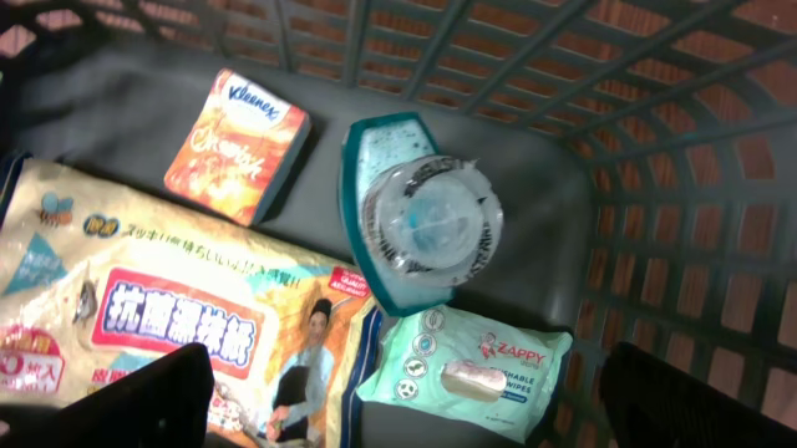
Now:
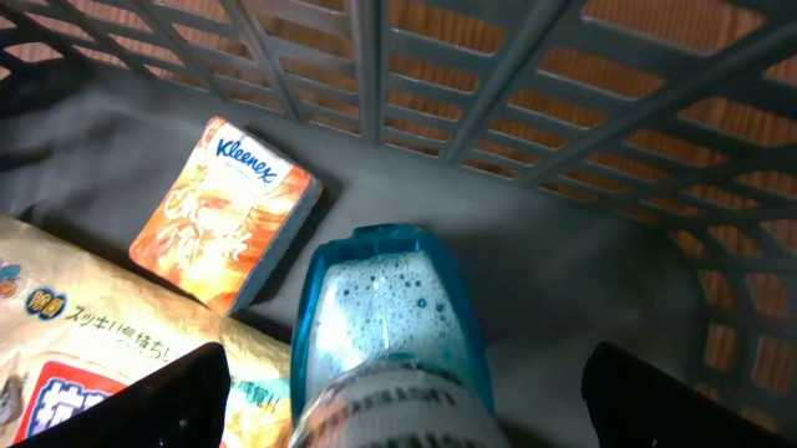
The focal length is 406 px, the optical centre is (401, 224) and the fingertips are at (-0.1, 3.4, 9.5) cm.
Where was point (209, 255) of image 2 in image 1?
[232, 178]
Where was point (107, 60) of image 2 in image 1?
[126, 24]
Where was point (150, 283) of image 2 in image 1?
[181, 206]
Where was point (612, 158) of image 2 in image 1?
[521, 81]
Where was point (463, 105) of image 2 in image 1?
[421, 47]
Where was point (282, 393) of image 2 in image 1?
[301, 275]
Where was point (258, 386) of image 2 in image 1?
[282, 272]
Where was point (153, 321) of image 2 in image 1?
[193, 232]
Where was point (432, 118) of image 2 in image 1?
[398, 60]
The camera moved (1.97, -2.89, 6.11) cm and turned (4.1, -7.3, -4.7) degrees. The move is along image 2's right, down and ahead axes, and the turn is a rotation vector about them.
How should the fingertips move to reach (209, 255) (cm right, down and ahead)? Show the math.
In image 1: (232, 178)
Lens distortion: small
Corrected for the turn = (232, 178) rotated by (-4.1, 7.3, 4.7) degrees = (294, 198)
Parallax in x = 294 - 209 = 85 px
Pixels from centre = 294 - 401 = -107 px
Depth = (focal length * move right - pixels from centre * move ahead) / parallax = (406 * 1.97 - (-107) * 6.11) / 85 = (799.82 - (-653.77)) / 85 = 1453.59 / 85 = 17.1 cm
Right of the camera = (x - centre x) * depth / focal length = (209 - 401) * 17.1 / 406 = -8.1 cm
Down from the camera = (y - centre y) * depth / focal length = (255 - 224) * 17.1 / 406 = 1.3 cm
From the fingertips = (right, down, depth) - fingertips = (-8.1, 1.3, 17.1) - (-0.1, 3.4, 9.5) = (-8.0, -2.1, 7.6) cm
Would closing now pinch that exact spot? no
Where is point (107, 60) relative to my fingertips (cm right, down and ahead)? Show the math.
In image 1: (126, 24)
Lens distortion: small
Corrected for the turn = (126, 24) rotated by (-4.1, 7.3, 4.7) degrees = (217, 54)
Parallax in x = 217 - 107 = 110 px
Pixels from centre = 217 - 401 = -184 px
Depth = (focal length * move right - pixels from centre * move ahead) / parallax = (406 * 1.97 - (-184) * 6.11) / 110 = (799.82 - (-1124.24)) / 110 = 1924.06 / 110 = 17.5 cm
Right of the camera ~ -12.9 cm
Down from the camera ~ -7.2 cm
From the fingertips = (right, down, depth) - fingertips = (-12.9, -7.2, 17.5) - (-0.1, 3.4, 9.5) = (-12.8, -10.6, 8.0) cm
Would closing now pinch that exact spot? no
